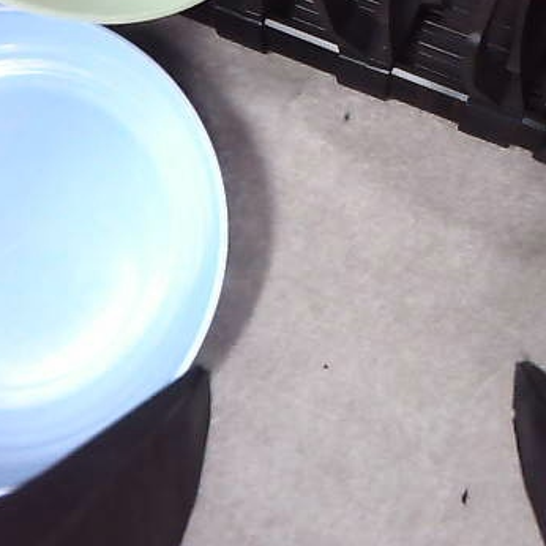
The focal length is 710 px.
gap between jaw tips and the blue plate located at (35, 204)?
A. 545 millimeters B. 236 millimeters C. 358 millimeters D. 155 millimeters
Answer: B. 236 millimeters
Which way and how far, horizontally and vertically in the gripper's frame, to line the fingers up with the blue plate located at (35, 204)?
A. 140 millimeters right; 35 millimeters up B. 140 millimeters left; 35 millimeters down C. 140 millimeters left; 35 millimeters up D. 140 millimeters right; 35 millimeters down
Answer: B. 140 millimeters left; 35 millimeters down
